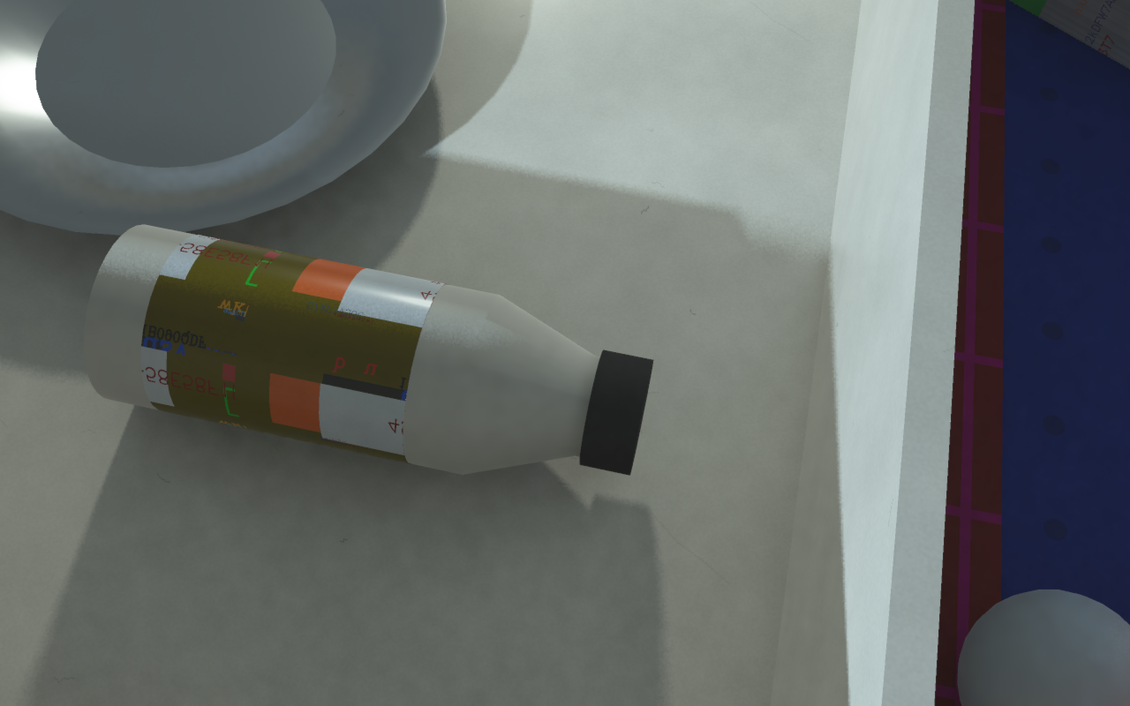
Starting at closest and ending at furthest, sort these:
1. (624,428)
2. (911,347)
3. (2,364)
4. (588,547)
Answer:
(911,347), (624,428), (588,547), (2,364)

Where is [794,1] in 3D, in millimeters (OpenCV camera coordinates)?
(80, -123, 417)

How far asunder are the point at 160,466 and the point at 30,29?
17.0 cm

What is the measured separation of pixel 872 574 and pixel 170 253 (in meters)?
0.19

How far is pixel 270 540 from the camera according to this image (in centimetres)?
30.8

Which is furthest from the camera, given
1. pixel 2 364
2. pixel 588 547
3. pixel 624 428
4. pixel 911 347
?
pixel 2 364

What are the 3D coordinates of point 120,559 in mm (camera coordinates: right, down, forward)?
(-114, 53, 304)

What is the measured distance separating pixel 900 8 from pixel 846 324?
87mm

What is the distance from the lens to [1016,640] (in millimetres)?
263

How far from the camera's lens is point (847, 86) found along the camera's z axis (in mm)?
397

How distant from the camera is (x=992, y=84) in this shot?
1.319ft

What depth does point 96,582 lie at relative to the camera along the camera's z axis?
11.85 inches

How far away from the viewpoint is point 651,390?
0.33 meters

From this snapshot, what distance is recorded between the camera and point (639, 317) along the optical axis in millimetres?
347

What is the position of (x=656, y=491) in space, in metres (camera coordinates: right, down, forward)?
(0.024, 0.037, 0.318)

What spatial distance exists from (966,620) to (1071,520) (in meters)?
0.04

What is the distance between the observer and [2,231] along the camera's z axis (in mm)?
357

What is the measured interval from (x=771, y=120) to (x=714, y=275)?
6.6 cm

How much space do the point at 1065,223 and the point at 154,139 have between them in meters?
0.29

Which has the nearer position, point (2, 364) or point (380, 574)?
point (380, 574)

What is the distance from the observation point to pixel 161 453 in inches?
12.61

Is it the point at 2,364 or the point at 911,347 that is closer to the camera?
the point at 911,347
